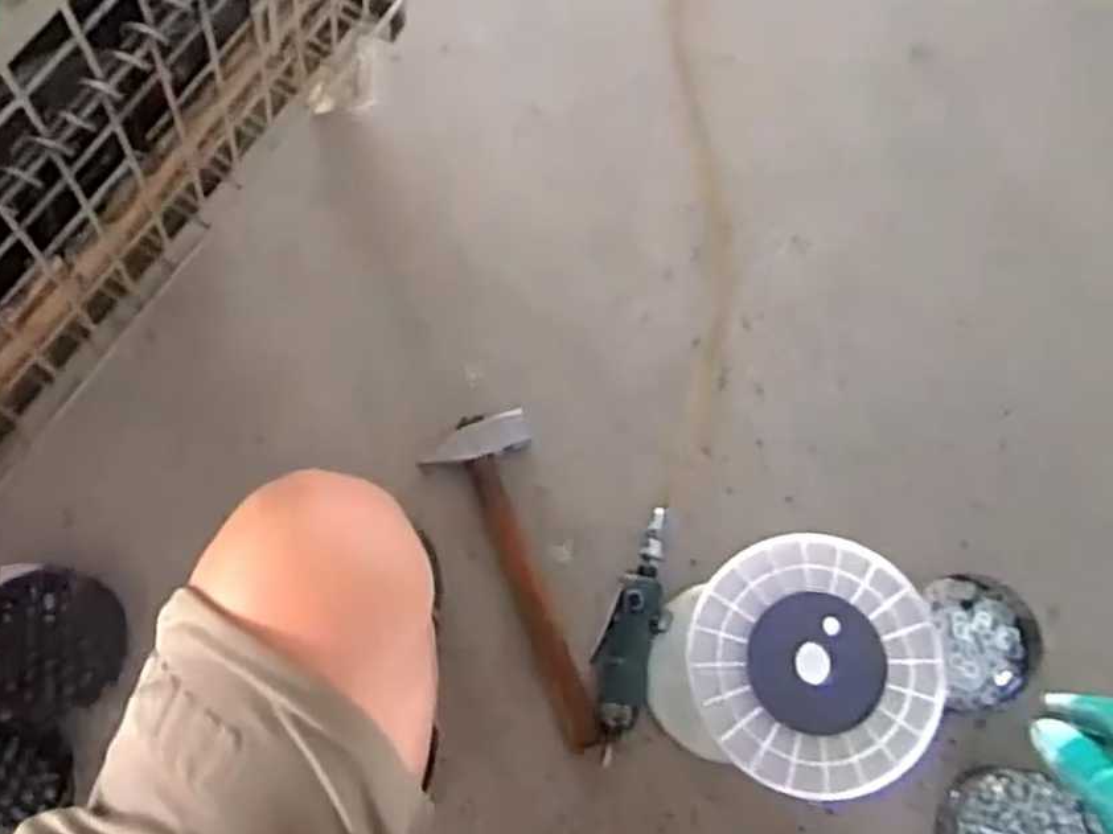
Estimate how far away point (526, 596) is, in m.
0.926
